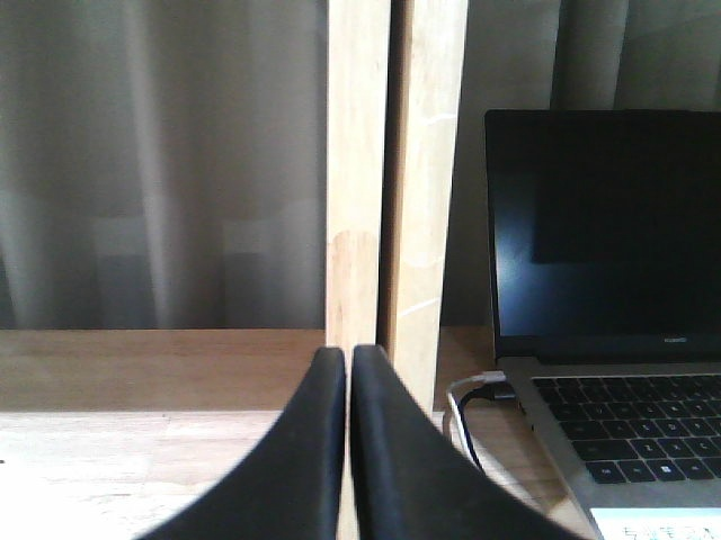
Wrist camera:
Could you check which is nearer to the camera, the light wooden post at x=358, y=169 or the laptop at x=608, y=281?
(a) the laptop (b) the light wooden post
b
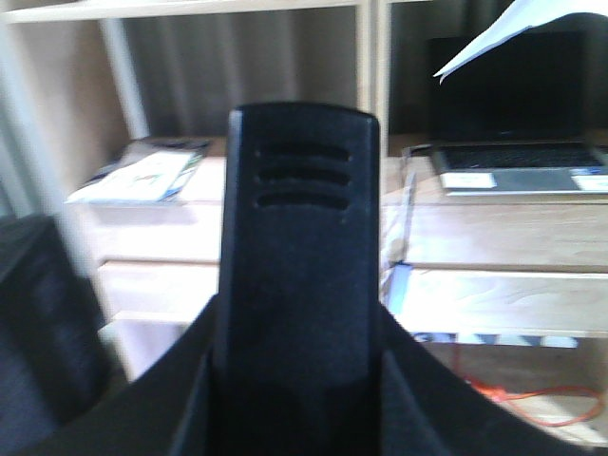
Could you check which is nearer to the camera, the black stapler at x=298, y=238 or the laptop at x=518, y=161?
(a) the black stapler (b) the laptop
a
